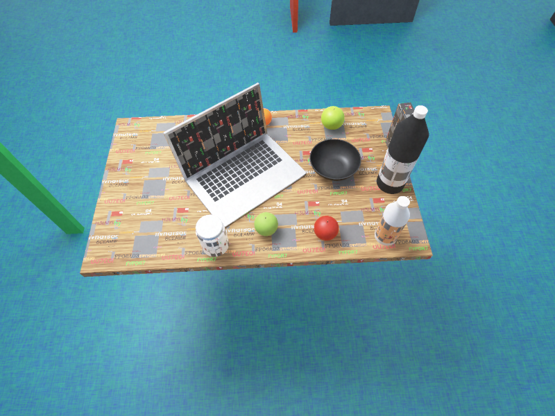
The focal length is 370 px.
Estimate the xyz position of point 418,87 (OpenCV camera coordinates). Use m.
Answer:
(1.009, -0.865, 2.643)

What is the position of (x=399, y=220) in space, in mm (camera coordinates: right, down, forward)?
(311, 31, 946)

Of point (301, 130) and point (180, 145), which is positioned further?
point (301, 130)

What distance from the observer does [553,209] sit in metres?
2.107

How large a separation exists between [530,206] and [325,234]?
1.711 m

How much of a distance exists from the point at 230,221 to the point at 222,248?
104 millimetres

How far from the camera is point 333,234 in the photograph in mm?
1032

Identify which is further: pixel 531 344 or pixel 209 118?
pixel 531 344

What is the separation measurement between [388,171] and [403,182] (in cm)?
6.4

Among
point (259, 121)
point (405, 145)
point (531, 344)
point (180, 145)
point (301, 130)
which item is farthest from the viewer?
point (531, 344)

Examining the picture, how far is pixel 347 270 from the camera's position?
1.935 m

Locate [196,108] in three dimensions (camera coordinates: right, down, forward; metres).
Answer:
(-0.561, -0.691, 2.568)

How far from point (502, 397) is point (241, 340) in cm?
118.4

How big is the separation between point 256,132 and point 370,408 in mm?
1275

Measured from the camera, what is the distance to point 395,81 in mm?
2677

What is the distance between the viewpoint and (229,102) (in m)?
1.094

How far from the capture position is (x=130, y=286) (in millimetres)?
1909

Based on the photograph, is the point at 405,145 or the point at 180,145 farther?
the point at 180,145

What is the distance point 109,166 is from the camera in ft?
4.031

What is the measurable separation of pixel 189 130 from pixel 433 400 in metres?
1.521

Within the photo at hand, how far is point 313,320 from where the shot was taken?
1.804 m

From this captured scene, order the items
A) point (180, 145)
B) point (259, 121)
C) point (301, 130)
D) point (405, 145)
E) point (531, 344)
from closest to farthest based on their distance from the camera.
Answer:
point (405, 145), point (180, 145), point (259, 121), point (301, 130), point (531, 344)

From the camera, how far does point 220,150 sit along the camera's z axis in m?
1.191
